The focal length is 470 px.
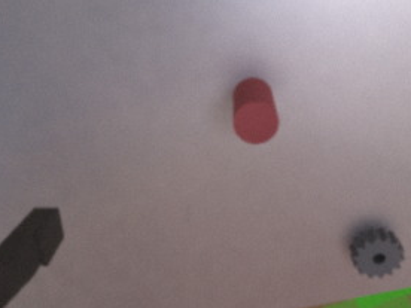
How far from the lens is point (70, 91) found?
0.253 meters

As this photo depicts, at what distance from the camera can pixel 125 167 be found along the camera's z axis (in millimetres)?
272

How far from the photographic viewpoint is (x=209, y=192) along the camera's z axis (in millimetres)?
277

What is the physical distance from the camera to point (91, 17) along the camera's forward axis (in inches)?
9.28

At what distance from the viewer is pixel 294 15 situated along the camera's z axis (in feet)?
0.756

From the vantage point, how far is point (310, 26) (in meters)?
0.232

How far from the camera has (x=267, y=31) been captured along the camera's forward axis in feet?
0.770

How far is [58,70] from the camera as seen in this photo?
249mm
